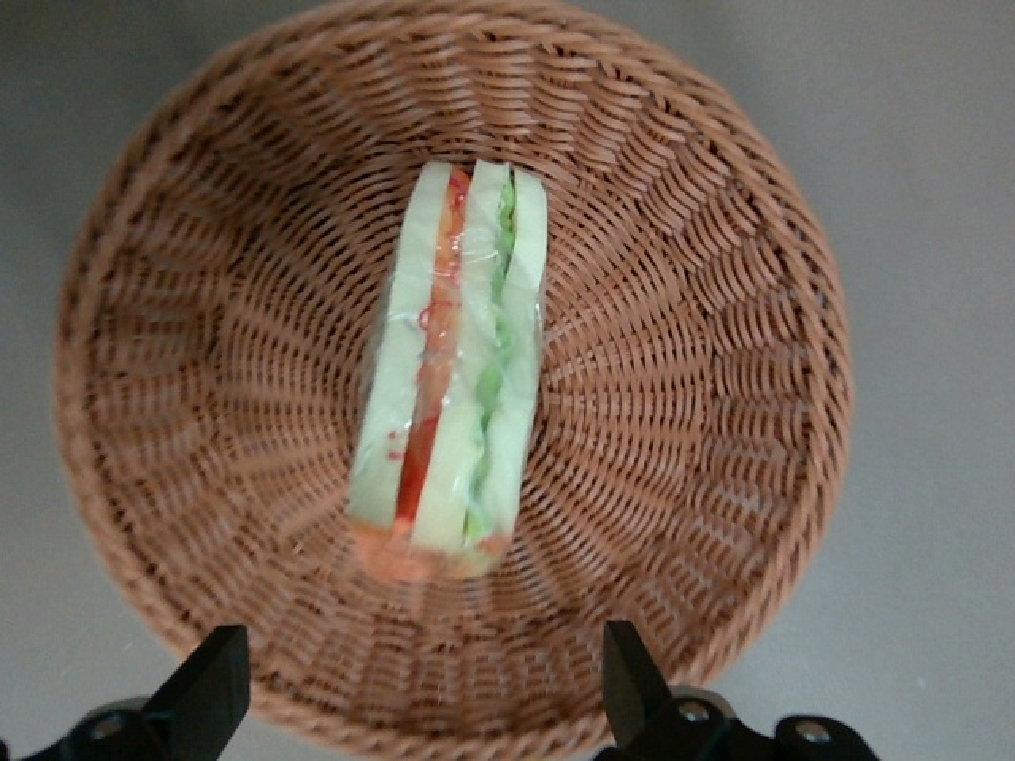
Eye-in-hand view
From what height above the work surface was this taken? 0.276 metres
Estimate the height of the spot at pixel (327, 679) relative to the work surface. 0.041 metres
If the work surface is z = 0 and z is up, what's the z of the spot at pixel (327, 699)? 0.048 metres
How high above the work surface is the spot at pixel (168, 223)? 0.041 metres
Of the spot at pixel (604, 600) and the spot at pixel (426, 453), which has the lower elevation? the spot at pixel (604, 600)
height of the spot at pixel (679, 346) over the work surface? 0.016 metres
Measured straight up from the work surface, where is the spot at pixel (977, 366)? 0.000 metres
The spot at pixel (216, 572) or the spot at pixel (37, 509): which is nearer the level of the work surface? the spot at pixel (37, 509)
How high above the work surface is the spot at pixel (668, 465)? 0.015 metres
